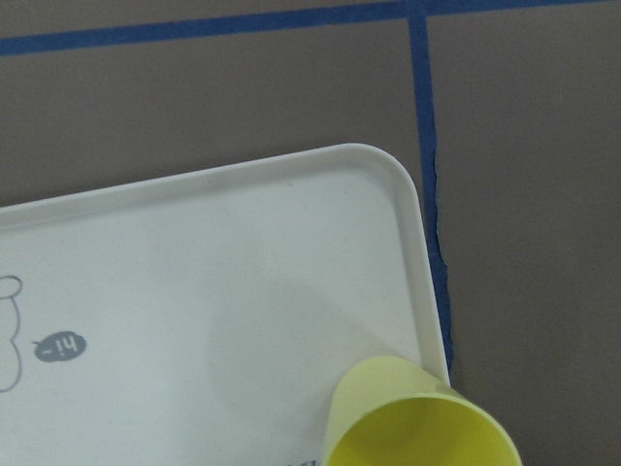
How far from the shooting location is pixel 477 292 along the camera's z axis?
25.1cm

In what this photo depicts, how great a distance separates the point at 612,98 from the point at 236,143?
210 mm

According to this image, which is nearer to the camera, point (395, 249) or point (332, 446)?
point (332, 446)

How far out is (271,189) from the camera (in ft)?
0.810

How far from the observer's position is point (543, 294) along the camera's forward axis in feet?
0.824

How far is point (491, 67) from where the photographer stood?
0.815 ft

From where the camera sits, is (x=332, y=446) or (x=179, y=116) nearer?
(x=332, y=446)

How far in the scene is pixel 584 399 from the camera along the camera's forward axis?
252mm

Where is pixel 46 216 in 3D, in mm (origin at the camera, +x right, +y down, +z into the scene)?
(-143, -11, 243)

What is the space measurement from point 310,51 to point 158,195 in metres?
0.114

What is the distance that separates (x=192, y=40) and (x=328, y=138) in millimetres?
91

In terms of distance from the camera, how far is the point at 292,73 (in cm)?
24.7

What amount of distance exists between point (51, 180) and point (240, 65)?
12.1 cm

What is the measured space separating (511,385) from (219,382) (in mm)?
162

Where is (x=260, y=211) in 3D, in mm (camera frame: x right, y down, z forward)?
(-28, -13, 247)

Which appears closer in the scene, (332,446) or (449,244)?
(332,446)

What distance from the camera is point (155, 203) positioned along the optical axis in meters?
0.246

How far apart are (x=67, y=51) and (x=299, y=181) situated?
0.145 m

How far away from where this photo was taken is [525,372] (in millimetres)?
252

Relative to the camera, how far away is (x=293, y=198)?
24.7cm

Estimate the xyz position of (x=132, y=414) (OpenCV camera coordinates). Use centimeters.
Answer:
(-9.8, 9.8, 24.8)
